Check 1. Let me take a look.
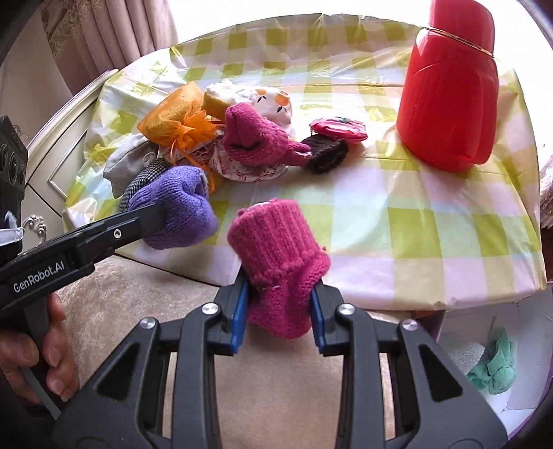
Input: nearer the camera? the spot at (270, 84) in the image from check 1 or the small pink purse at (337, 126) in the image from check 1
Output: The small pink purse at (337, 126) in the image from check 1.
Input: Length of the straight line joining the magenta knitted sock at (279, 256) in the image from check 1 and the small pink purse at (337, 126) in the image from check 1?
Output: About 19.3 cm.
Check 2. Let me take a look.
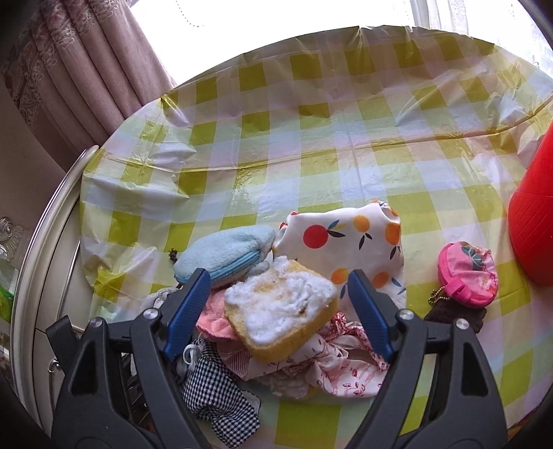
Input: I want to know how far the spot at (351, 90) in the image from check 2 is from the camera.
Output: About 33.4 cm.
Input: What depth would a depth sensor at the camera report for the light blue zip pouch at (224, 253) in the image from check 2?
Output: About 16.7 cm.
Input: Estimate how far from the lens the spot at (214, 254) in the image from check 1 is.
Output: About 19.8 cm.
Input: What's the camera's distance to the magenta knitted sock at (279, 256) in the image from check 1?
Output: About 9.2 cm.
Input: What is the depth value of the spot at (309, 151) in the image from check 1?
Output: About 22.6 cm.
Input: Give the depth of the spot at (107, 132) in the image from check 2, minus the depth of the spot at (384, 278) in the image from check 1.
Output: 15.0 cm.
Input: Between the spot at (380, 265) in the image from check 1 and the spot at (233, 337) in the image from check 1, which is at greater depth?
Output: The spot at (380, 265) in the image from check 1.
